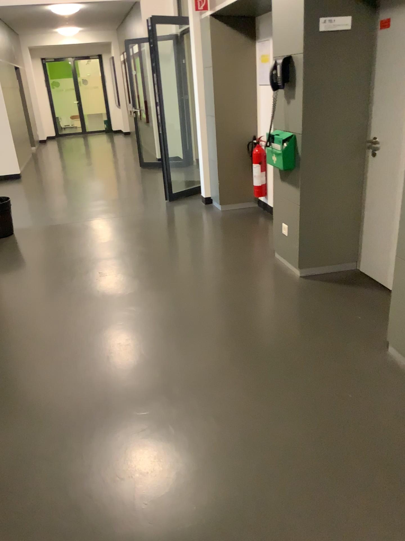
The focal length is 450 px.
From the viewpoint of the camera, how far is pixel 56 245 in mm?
4609

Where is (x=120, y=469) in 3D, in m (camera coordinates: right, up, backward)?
(-0.34, -0.86, -1.87)

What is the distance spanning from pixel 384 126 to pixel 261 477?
7.63 ft

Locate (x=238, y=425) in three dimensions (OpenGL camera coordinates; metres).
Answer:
(0.17, -0.74, -2.06)

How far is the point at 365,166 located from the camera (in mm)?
3248

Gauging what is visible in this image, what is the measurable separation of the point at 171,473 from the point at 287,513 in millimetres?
483

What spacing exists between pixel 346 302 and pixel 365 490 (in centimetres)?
156

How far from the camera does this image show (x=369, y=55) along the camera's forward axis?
9.71ft

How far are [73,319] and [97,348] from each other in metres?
0.47

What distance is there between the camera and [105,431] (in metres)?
2.09

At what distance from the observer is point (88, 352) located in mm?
2719

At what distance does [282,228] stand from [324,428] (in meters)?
1.97

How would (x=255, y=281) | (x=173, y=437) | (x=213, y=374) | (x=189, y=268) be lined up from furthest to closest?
(x=189, y=268)
(x=255, y=281)
(x=213, y=374)
(x=173, y=437)

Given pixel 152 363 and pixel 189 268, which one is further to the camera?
pixel 189 268

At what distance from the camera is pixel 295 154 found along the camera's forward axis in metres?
3.21

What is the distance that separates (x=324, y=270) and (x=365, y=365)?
121 centimetres

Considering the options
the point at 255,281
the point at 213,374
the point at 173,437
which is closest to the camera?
the point at 173,437

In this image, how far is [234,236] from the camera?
4.47 meters

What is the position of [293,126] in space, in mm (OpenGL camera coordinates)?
(666, 999, -3246)

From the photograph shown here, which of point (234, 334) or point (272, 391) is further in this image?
point (234, 334)

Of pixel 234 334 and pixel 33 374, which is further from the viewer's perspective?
pixel 234 334

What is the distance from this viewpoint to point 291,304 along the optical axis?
10.2ft

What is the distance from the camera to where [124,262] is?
4055 millimetres
